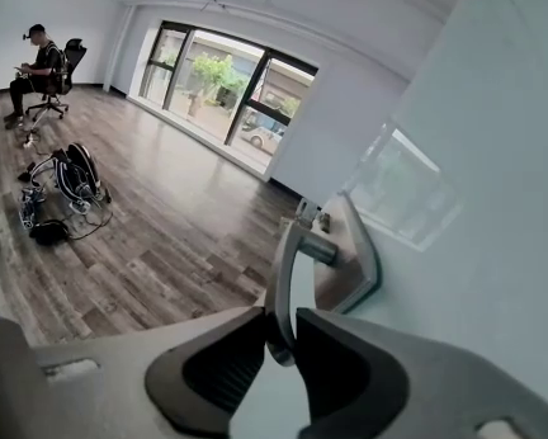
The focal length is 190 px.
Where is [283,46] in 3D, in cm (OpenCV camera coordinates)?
(11.2, -240.7, 209.2)

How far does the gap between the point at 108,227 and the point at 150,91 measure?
3624 millimetres

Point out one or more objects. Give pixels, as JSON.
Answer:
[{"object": "plate", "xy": [362, 256]}]

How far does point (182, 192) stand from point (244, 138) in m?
1.68

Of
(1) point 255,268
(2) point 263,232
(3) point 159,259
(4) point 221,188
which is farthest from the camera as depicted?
(4) point 221,188

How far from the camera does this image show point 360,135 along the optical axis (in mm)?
2175

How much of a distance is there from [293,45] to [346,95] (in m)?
1.06

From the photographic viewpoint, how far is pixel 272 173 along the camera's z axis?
2.88 metres

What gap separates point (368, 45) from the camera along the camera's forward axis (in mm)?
1589

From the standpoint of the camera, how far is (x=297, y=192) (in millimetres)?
2841

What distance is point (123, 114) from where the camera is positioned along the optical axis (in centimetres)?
253.5

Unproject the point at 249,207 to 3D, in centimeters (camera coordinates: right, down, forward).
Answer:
(-28.0, -13.5, 214.7)

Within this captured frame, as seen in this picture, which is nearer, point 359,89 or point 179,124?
point 359,89

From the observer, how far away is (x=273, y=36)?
2069 mm

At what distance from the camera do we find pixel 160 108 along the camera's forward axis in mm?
3123

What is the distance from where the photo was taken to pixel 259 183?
9.036 ft

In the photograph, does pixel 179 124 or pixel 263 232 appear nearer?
pixel 263 232

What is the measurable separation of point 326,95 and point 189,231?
2.29 m
